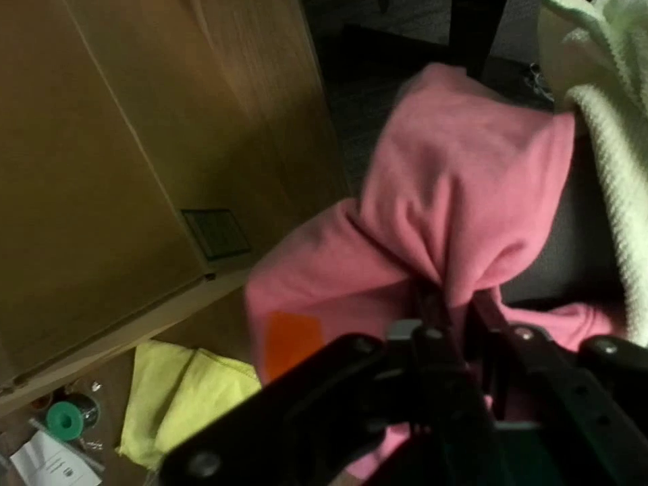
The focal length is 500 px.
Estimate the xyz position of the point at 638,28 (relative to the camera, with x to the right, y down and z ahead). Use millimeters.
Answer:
(114, -78, 172)

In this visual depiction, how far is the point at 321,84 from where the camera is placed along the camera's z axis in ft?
1.826

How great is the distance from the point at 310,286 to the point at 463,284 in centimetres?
5.1

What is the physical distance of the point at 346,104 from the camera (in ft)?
4.141

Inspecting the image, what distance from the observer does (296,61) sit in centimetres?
55.9

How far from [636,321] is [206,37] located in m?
0.543

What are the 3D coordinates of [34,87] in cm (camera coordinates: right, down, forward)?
(-18.2, -9.8, 32.8)

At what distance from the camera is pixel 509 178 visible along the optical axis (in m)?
0.148

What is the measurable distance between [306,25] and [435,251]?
1.563 feet

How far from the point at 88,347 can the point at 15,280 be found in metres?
0.065

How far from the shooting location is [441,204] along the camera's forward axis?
0.151 m

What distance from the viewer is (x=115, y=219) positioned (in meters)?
0.322

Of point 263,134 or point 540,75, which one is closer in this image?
point 263,134

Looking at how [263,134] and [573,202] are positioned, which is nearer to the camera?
[573,202]

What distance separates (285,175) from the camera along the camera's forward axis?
1.867 feet

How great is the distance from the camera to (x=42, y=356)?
1.122ft

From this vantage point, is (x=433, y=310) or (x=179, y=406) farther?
(x=179, y=406)

